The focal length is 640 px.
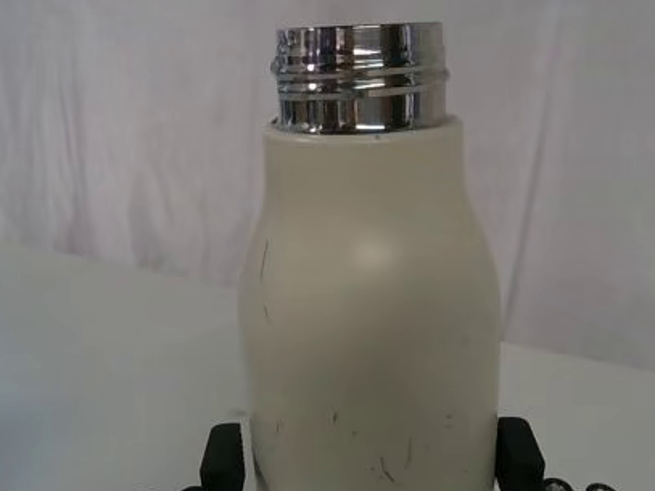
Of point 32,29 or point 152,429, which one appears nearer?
point 152,429

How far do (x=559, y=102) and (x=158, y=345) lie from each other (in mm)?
353

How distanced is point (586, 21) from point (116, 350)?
16.47 inches

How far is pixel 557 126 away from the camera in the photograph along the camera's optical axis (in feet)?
1.500

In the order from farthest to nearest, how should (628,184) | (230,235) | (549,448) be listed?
(230,235) > (628,184) > (549,448)

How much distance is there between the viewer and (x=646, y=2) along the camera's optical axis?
40.8 centimetres

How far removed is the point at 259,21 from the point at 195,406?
0.341 metres

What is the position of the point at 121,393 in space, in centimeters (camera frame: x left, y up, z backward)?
(13.8, -9.9, -42.9)

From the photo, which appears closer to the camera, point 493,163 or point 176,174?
point 493,163

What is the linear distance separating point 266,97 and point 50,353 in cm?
28.4

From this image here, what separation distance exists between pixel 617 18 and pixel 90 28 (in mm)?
518

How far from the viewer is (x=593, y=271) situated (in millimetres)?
475

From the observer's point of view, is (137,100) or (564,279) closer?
(564,279)

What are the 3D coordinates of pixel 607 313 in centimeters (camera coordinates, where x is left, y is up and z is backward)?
(-21.5, -5.2, -47.8)

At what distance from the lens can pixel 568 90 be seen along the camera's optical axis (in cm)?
44.6

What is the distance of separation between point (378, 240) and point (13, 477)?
1.027ft

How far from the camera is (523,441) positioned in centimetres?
15.7

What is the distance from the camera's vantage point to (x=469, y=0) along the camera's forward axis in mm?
465

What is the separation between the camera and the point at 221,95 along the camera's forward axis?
60.9 centimetres

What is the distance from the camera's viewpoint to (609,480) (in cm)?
31.9

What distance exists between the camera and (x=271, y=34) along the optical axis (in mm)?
562

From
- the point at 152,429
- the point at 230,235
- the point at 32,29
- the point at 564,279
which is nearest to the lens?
the point at 152,429

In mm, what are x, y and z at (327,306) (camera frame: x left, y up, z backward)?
(0, -12, -127)
